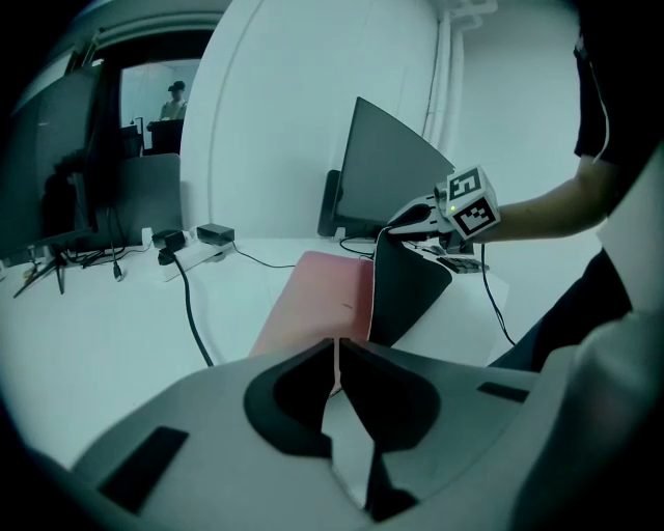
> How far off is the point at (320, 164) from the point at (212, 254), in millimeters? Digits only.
499
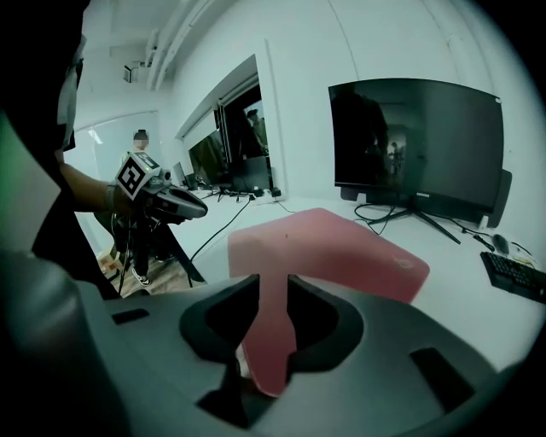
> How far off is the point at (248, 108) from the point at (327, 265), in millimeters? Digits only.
1461
